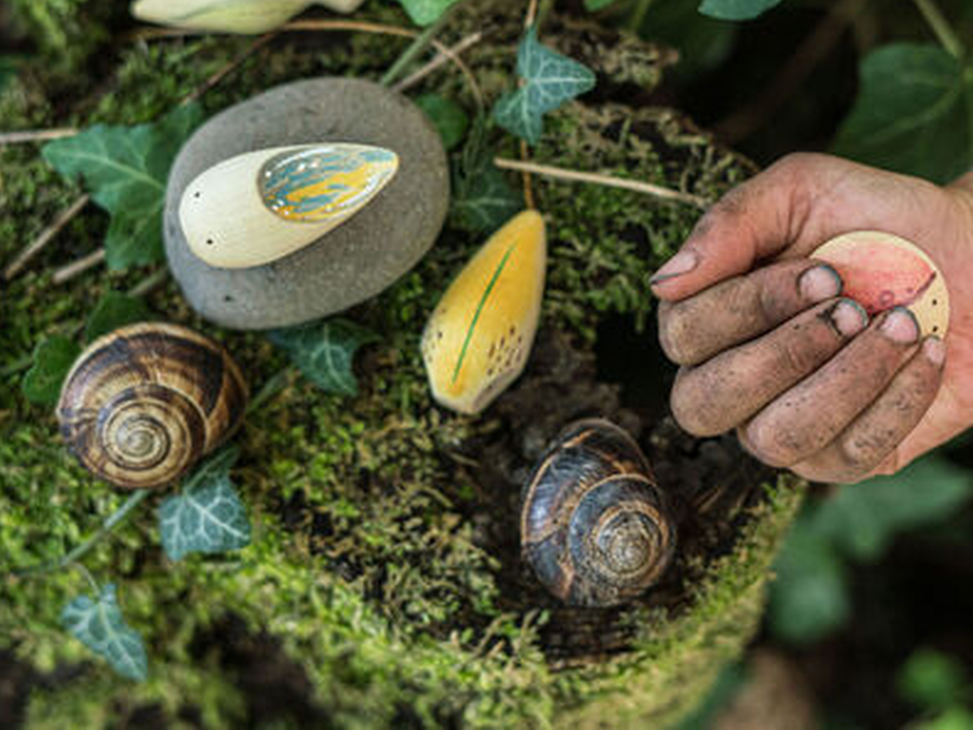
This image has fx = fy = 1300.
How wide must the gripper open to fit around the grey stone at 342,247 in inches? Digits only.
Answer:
1.9
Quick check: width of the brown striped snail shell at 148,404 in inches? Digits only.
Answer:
1.3
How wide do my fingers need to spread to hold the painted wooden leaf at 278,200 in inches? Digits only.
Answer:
0.8
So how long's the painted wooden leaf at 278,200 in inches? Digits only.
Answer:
1.7
